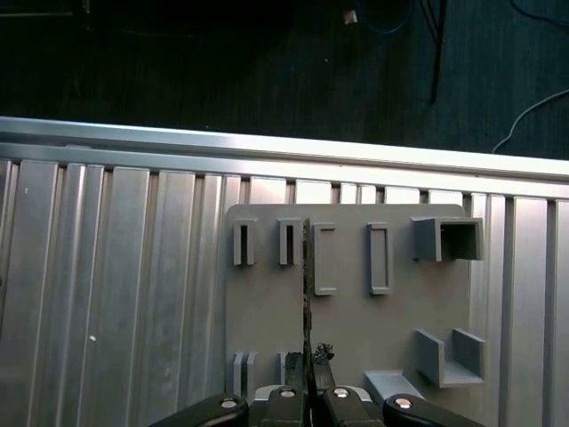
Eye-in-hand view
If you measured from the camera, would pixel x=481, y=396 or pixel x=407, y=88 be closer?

pixel x=481, y=396

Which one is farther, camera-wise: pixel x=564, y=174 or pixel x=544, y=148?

pixel x=544, y=148

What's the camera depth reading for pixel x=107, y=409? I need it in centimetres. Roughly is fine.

29

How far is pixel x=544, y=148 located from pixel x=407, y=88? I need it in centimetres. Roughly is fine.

49

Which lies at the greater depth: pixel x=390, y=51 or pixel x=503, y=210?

pixel x=390, y=51

